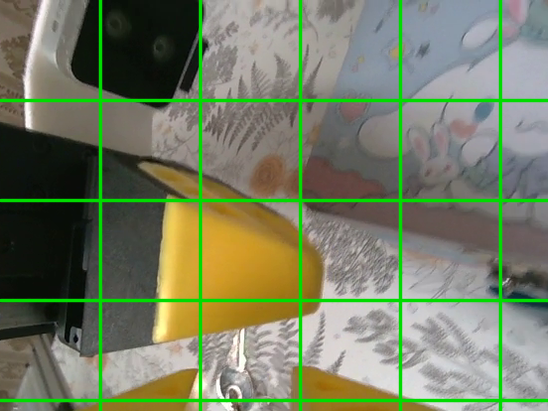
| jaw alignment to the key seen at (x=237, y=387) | left: 0.3 cm / down: 14.6 cm |
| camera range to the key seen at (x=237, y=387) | 28.2 cm |
